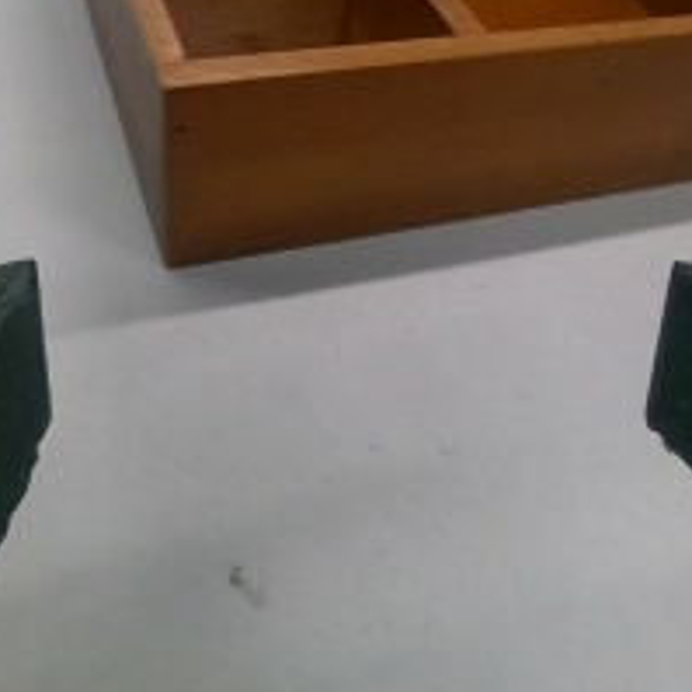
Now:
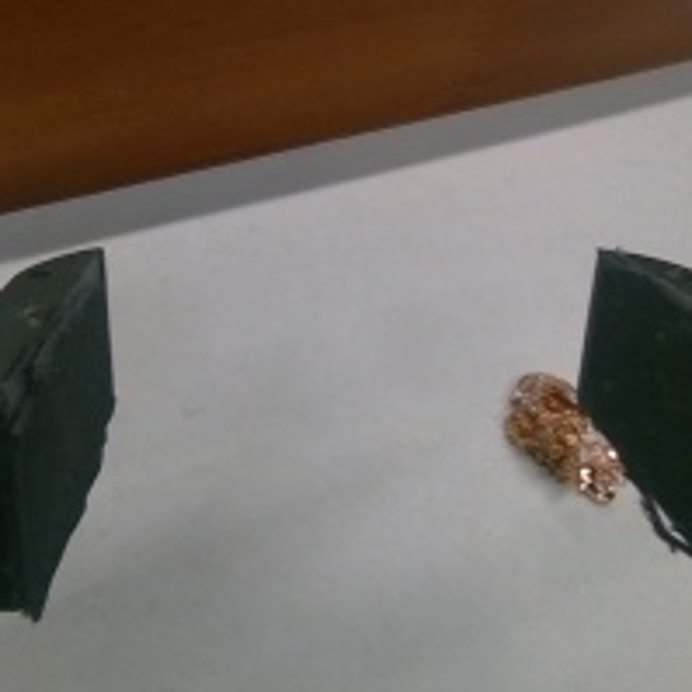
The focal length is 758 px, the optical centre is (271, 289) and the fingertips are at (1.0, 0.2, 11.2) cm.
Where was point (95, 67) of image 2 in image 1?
[373, 134]
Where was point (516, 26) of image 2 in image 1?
out of view
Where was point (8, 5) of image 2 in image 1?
[324, 80]
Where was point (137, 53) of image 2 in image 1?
[411, 124]
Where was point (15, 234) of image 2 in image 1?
[271, 274]
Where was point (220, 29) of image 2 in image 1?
[484, 106]
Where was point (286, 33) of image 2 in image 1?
[536, 111]
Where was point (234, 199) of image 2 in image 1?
[459, 256]
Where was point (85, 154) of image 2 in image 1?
[339, 207]
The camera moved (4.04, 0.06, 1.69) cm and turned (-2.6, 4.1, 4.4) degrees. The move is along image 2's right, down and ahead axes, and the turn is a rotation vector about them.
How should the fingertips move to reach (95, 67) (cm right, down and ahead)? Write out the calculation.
In image 1: (373, 134)
Lens distortion: small
Corrected for the turn = (373, 134) rotated by (2.6, -4.1, -4.4) degrees = (306, 94)
Shift in x = 306 − 95 = 211 px
Pixels from centre = 306 − 271 = 35 px
Depth = (focal length × move right − pixels from centre × move ahead) ÷ shift = (758 × 4.04 − 35 × 1.69) ÷ 211 = (3062.32 − 59.15) ÷ 211 = 3003.17 ÷ 211 = 14.2 cm
Right of the camera = (x − centre x) × depth ÷ focal length = (95 − 271) × 14.2 ÷ 758 = -3.3 cm
Down from the camera = (y − centre y) × depth ÷ focal length = (67 − 289) × 14.2 ÷ 758 = -4.2 cm
From the fingertips = (right, down, depth) − fingertips = (-3.3, -4.2, 14.2) − (1.0, 0.2, 11.2) = (-4.3, -4.4, 3.0) cm
Between the fingers? no
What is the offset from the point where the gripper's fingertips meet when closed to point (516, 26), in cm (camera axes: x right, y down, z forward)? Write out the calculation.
In image 1: out of view, so can't triangulate
Estimated depth ≈ 17.9 cm
Right of the camera = (x − centre x) × depth ÷ focal length = (516 − 271) × 17.9 ÷ 758 = 5.8 cm
Down from the camera = (y − centre y) × depth ÷ focal length = (26 − 289) × 17.9 ÷ 758 = -6.2 cm
From the fingertips = (right, down, depth) − fingertips = (5.8, -6.2, 17.9) − (1.0, 0.2, 11.2) = (4.8, -6.4, 6.7) cm
Between the fingers? no
